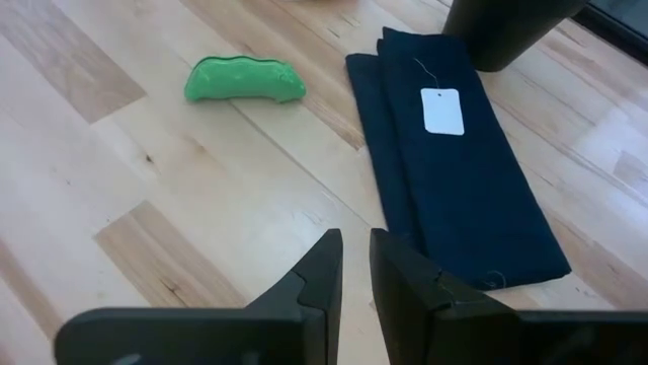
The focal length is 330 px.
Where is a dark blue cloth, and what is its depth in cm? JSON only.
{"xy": [462, 209], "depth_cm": 25.1}
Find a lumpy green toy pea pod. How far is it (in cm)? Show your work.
Location: (241, 76)
Edge pixels: (188, 78), (301, 79)
Span in the image = √((301 − 188)² + (79 − 78)²) = 113 px
Actual span ≈ 8.6 cm
Depth = focal length × actual span / span in the image = 330 × 8.6 / 113 = 25.1 cm
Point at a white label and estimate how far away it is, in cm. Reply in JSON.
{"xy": [441, 105], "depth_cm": 29.9}
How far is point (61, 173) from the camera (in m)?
0.214
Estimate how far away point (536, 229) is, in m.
0.248
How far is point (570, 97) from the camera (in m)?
0.358
